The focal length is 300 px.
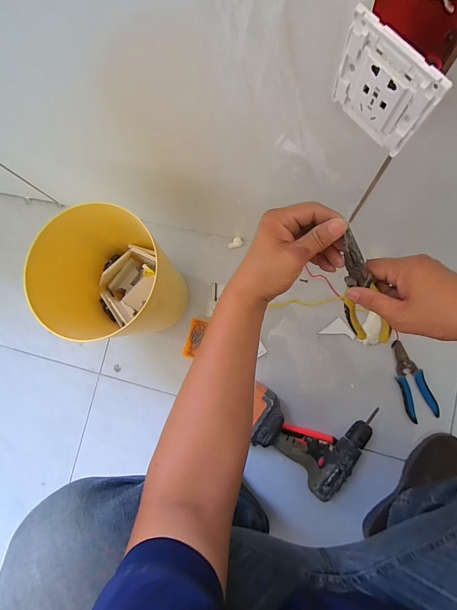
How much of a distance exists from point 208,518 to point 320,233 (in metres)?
0.293

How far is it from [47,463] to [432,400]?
35.76 inches

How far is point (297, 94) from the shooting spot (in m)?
0.288

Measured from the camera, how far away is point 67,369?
0.768 m

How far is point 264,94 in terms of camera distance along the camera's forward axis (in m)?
0.290

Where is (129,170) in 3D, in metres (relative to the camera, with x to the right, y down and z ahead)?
(-0.234, -0.319, 0.710)

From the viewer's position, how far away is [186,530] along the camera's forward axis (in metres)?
0.247

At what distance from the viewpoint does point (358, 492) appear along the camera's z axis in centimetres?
62.6

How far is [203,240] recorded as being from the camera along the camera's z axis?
77.2 cm

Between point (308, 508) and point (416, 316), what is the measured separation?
528 millimetres

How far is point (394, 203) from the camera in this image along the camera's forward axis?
63.4 cm

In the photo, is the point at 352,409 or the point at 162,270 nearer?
the point at 162,270

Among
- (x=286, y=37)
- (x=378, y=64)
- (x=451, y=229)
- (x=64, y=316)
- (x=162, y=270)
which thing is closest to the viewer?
(x=378, y=64)

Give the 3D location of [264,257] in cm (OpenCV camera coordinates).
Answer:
(3.8, -5.1, 31.8)

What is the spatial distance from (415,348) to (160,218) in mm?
668

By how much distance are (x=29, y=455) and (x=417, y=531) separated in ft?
2.796

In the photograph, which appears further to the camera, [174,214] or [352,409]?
[174,214]

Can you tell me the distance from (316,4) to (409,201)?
50.6 cm

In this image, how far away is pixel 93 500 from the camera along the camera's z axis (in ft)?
0.992

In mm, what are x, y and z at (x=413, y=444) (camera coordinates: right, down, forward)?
(386, 291, 626)

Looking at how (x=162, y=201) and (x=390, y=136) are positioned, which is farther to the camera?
(x=162, y=201)

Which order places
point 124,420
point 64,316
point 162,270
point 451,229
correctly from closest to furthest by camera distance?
point 162,270 < point 64,316 < point 451,229 < point 124,420

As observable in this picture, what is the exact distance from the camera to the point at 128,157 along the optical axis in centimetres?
69.5
